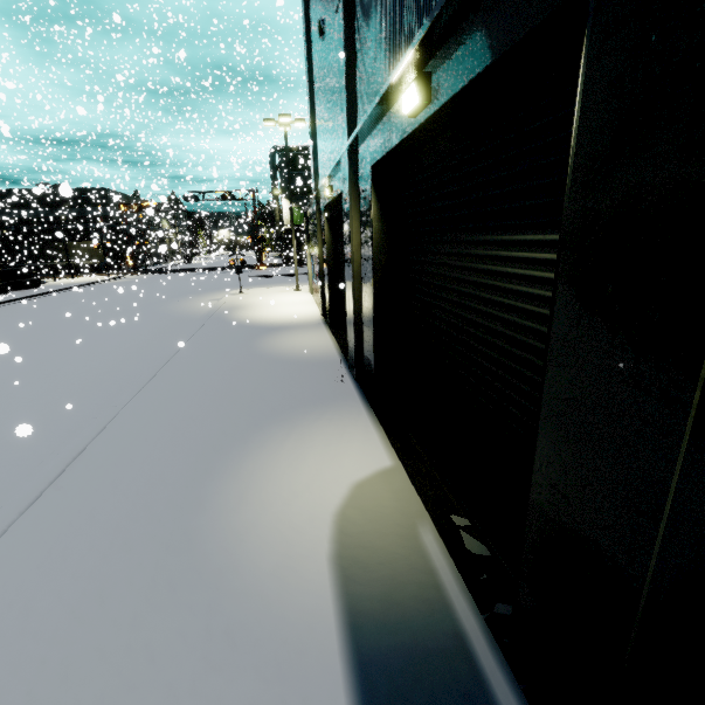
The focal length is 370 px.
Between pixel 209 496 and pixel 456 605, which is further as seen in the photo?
pixel 209 496

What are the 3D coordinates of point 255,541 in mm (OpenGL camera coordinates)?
(-1086, -2115, -4118)

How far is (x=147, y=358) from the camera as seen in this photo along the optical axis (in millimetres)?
12065

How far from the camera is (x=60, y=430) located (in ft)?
24.3

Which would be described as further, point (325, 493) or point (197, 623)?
point (325, 493)

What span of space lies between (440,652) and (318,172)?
15.2 meters

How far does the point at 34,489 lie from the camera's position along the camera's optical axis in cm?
510

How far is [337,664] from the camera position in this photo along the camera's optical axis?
114 inches

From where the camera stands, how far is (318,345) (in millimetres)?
11883

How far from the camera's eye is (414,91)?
152 inches

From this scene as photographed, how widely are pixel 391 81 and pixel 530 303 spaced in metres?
3.06

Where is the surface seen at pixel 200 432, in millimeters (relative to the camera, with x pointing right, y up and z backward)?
(-2718, -1428, -6613)

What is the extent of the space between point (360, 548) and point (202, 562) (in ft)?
5.45

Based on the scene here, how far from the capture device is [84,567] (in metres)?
3.85

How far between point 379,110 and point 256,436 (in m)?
5.31

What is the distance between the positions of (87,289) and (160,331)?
2398 centimetres

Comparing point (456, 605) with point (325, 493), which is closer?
point (456, 605)

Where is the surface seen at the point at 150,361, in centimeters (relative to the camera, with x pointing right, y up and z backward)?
(-639, -31, -1170)

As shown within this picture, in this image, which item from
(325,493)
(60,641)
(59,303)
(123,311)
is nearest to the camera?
(60,641)

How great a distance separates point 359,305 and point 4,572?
22.0ft

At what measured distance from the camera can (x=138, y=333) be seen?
51.1 feet

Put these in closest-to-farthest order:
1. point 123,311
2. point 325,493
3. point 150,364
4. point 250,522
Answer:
point 250,522 → point 325,493 → point 150,364 → point 123,311

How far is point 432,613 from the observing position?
10.7 ft
